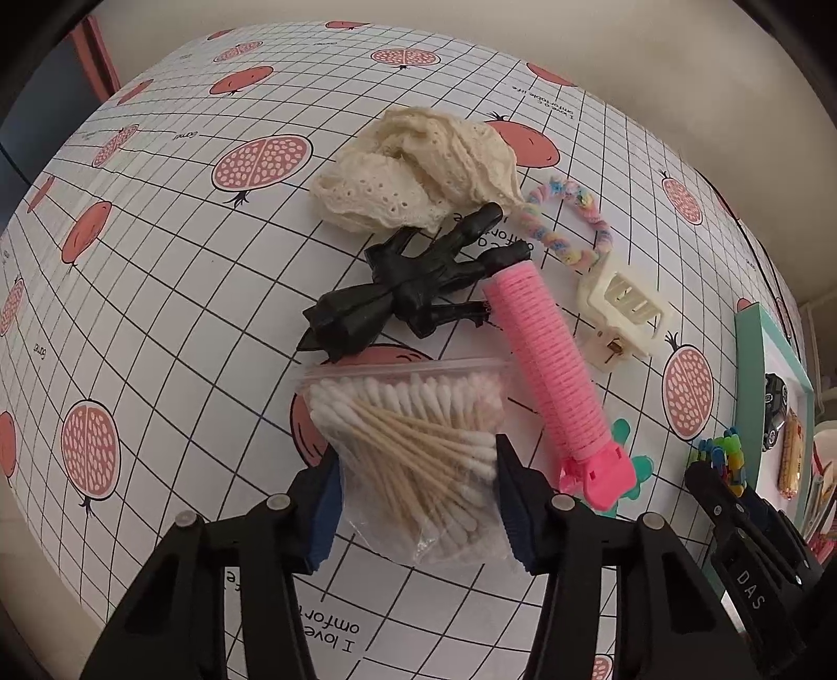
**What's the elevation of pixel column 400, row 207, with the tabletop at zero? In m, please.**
Its height is 0.032 m.

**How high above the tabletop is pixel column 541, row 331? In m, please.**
Its height is 0.033 m.

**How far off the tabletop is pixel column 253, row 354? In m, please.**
Its height is 0.000 m.

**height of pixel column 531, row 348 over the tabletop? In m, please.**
It's 0.030 m up.

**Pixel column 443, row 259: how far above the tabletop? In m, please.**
It's 0.022 m up.

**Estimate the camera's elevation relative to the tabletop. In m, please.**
The camera is at 0.138 m.

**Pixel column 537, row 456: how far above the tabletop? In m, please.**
It's 0.000 m up.

